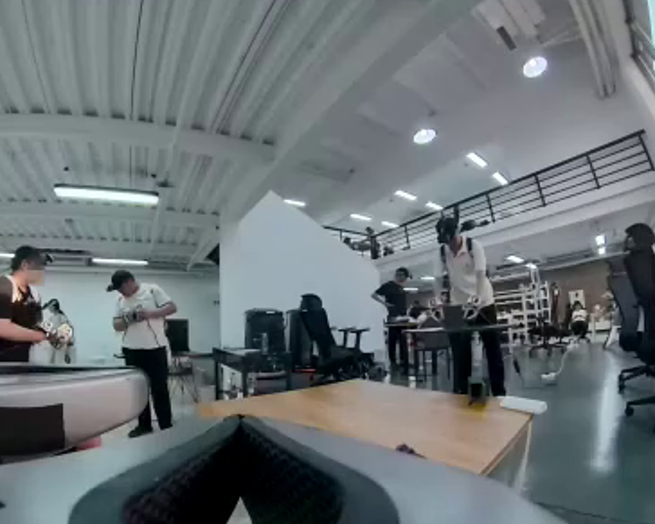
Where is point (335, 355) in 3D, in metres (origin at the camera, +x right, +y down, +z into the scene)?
(0.109, 0.952, 2.737)

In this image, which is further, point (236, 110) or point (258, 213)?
point (258, 213)

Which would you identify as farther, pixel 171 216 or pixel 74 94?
pixel 171 216

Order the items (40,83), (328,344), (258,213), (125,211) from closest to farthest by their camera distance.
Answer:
(40,83)
(328,344)
(125,211)
(258,213)

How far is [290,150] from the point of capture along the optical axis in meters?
2.43

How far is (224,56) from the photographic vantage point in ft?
5.22

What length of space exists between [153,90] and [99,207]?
2426mm

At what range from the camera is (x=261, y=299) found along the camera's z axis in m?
4.04

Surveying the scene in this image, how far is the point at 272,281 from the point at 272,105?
273.3 centimetres

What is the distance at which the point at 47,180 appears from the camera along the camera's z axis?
6.880ft

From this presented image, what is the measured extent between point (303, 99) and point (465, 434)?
2423 millimetres

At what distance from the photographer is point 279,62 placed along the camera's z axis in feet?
5.72

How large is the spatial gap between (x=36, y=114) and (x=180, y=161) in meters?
1.51

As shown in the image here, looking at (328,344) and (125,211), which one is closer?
(328,344)

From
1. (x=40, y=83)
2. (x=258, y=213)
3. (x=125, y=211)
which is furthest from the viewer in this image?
(x=258, y=213)

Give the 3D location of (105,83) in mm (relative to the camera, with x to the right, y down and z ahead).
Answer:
(-1530, -1410, 1389)

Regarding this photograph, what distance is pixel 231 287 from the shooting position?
3690mm

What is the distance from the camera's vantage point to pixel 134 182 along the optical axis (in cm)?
271.7

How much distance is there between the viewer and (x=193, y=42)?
1.40 metres

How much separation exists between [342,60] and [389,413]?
2.16m

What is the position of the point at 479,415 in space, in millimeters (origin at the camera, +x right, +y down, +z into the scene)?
(573, 521, 883)

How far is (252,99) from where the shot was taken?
202.7 centimetres

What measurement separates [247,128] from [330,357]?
94.10 inches
